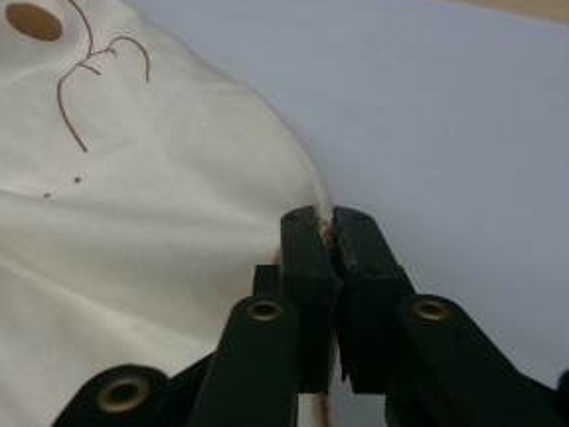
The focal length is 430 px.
<question>What's the depth of the surface at (103, 356) in this frame?
Options: 123 mm | 230 mm</question>
<answer>123 mm</answer>
<question>What's the depth of the surface at (536, 109) in this frame?
Options: 695 mm | 301 mm | 198 mm | 457 mm</question>
<answer>198 mm</answer>
<question>What's the depth of the surface at (506, 161) in this frame?
Options: 65 mm | 311 mm | 184 mm | 109 mm</question>
<answer>184 mm</answer>
<question>What's the depth of the surface at (8, 281) in this frame?
Options: 143 mm | 79 mm | 258 mm</question>
<answer>143 mm</answer>
